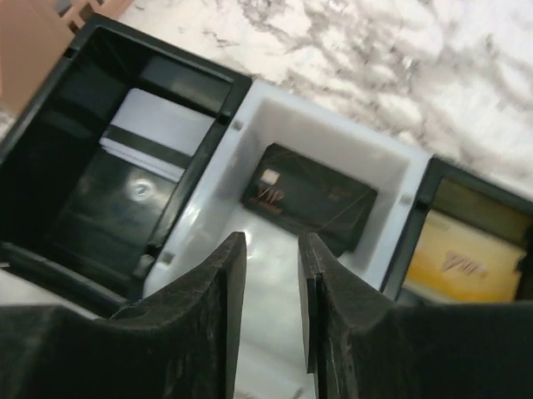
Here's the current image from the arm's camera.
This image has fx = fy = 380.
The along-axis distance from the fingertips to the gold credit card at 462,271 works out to 5cm.
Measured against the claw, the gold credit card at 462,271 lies right.
